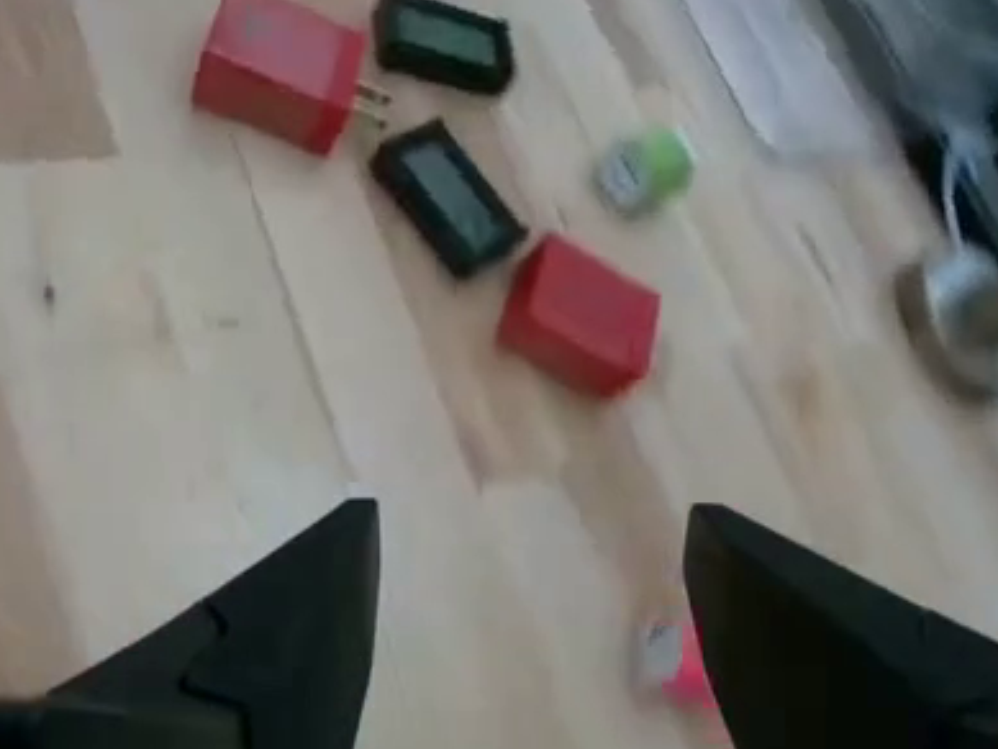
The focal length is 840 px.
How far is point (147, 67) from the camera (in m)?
0.305
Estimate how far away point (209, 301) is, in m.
0.280
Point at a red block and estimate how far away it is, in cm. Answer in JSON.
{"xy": [578, 314], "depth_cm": 31.9}
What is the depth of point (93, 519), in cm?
23.7
